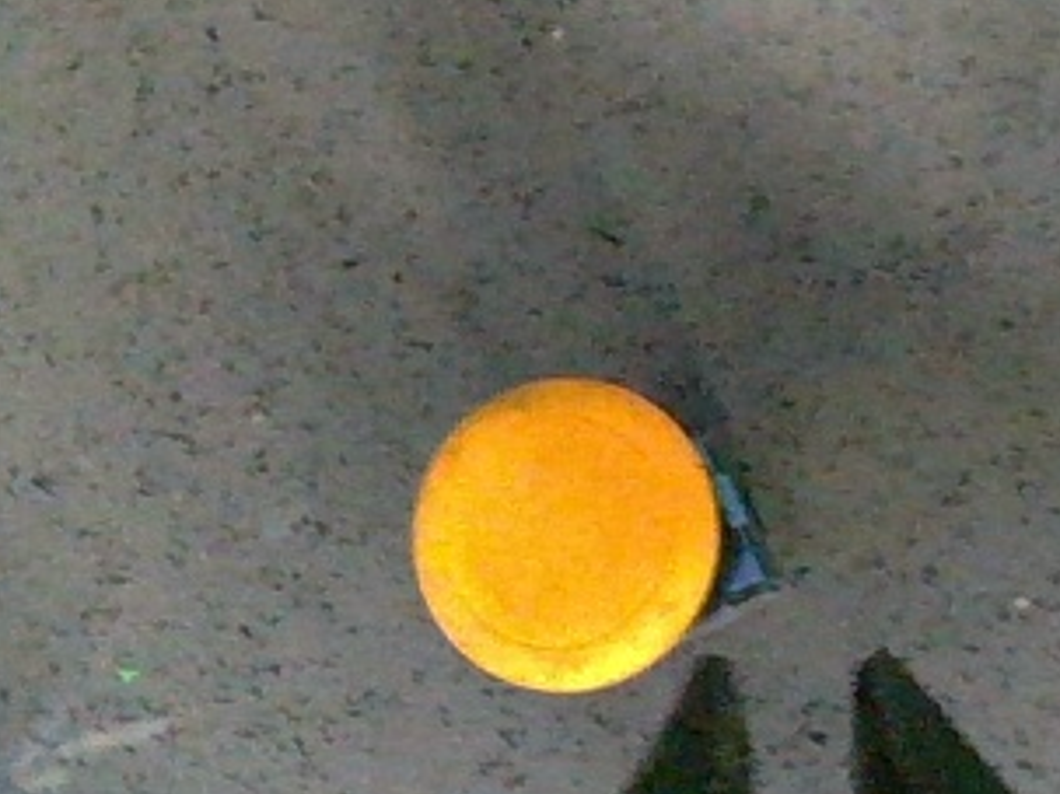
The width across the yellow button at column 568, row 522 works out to 3.7 cm.
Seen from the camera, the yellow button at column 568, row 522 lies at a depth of 16.7 cm.
